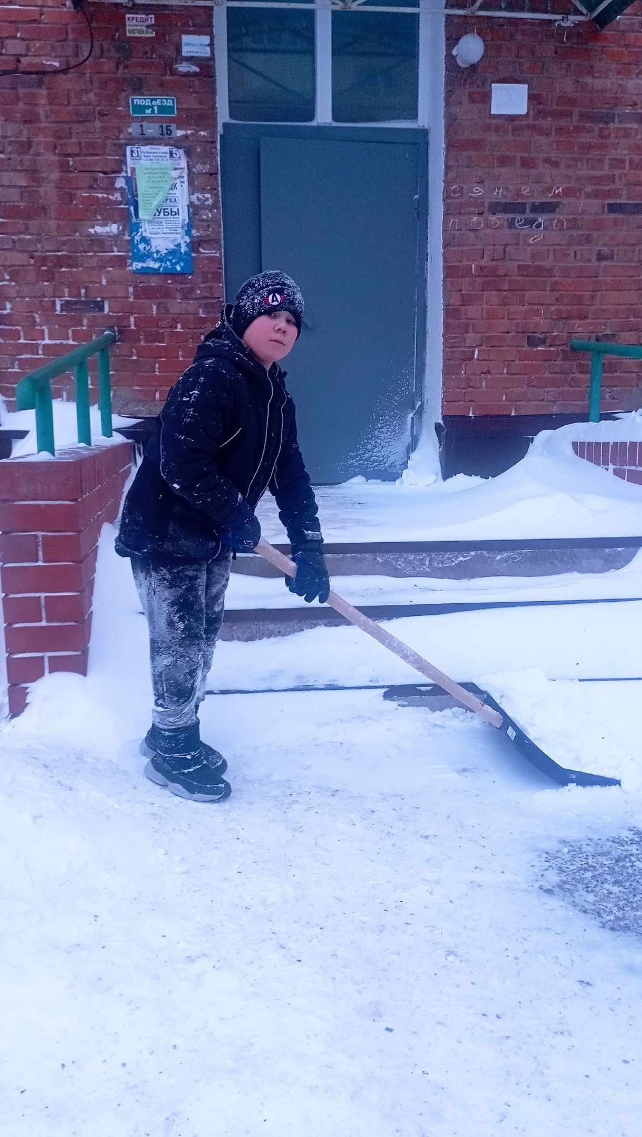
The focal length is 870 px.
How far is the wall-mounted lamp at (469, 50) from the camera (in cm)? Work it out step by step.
Edge pixels: (481, 38), (457, 63)
Actual span ≈ 20.7 cm
Span in the image = √((481 - 457)² + (63 - 38)²) = 35 px
Depth = focal length · actual span / span in the image = 870 · 20.7 / 35 = 514.5 cm
